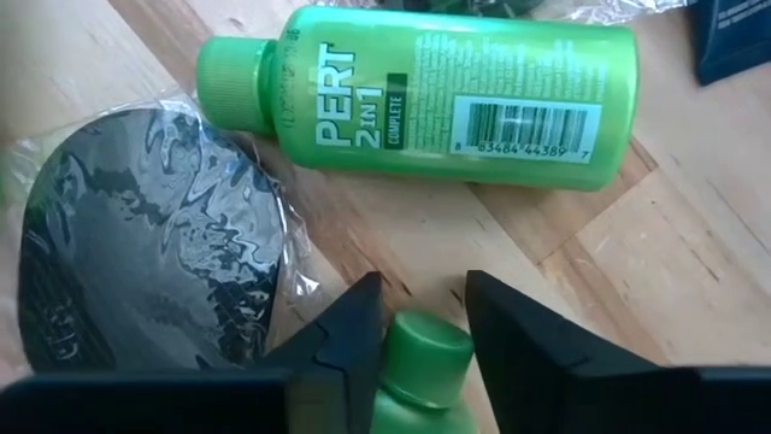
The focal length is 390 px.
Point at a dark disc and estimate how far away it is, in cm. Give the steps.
Position in the image: (153, 235)
Endpoints: (23, 239), (282, 239)
Size in pixels = 282 - 23 = 259 px
Actual size ~ 7.5 cm
Distance from the camera = focal length * actual size / size in pixels = 390 * 7.5 / 259 = 11.3 cm
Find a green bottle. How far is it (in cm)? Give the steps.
Position in the image: (466, 98)
Endpoints: (198, 79), (634, 110)
Size in pixels = sqrt((634 - 198)**2 + (110 - 79)**2) = 437 px
Actual size ~ 10.0 cm
Distance from the camera = focal length * actual size / size in pixels = 390 * 10.0 / 437 = 8.9 cm
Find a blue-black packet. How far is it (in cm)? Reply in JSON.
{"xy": [731, 22], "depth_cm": 10.1}
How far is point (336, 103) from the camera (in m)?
0.088
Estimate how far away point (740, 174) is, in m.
0.107
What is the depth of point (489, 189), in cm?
11.1
